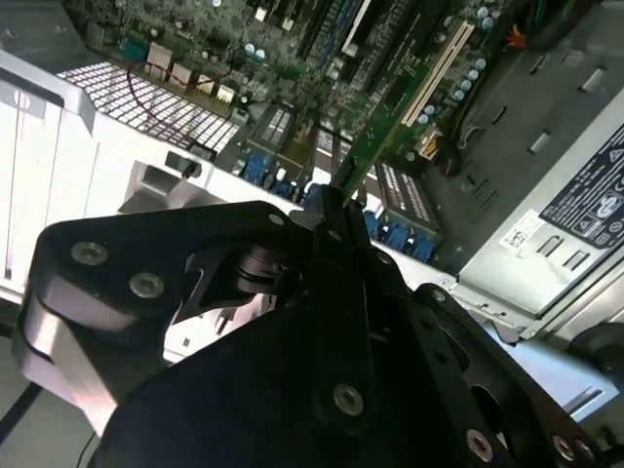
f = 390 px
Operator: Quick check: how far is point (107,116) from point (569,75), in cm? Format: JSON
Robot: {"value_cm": 25.7}
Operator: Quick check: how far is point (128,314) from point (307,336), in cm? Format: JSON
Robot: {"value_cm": 3.4}
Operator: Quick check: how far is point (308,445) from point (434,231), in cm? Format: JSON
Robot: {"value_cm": 22.6}
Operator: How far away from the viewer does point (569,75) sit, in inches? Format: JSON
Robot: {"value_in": 8.7}
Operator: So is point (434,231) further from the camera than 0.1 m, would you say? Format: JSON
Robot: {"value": true}
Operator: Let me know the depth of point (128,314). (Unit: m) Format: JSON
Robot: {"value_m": 0.067}
